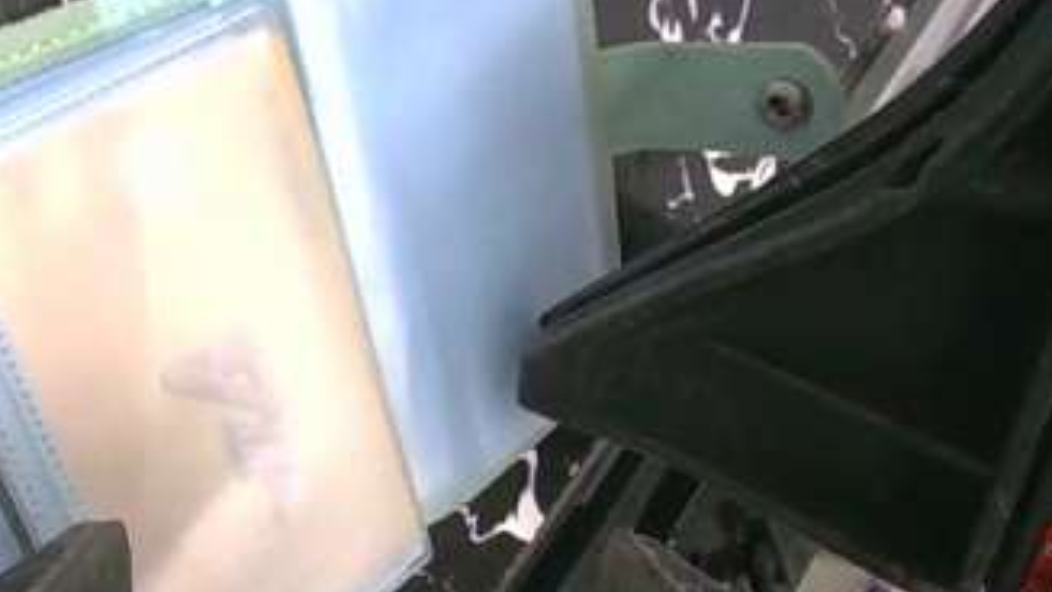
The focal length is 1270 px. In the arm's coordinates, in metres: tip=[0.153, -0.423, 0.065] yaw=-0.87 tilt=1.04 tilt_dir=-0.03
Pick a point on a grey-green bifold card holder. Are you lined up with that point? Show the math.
Grey-green bifold card holder: at (191, 255)
Going straight down, the gripper lands at: (170, 510)
Error right in the picture ≈ 0.003 m
Error up in the picture ≈ 0.036 m
Picture right, in the arm's axes = (cos(yaw), sin(yaw)) = (cos(-0.87), sin(-0.87)) = (0.645, -0.764)
Picture up, in the arm's axes = (-sin(yaw), cos(yaw)) = (0.764, 0.645)
Move = error right × picture right + error up × picture up = 0.003 × (0.645, -0.764) + 0.036 × (0.764, 0.645) = (0.029, 0.021) m
Target = tip + move = (0.153, -0.423) + (0.029, 0.021) = (0.182, -0.402) m
Length of the move = √(0.029² + 0.021²) = 0.036 m
Lined up (within 0.02 m)? 0.036 ≥ 0.02, so no
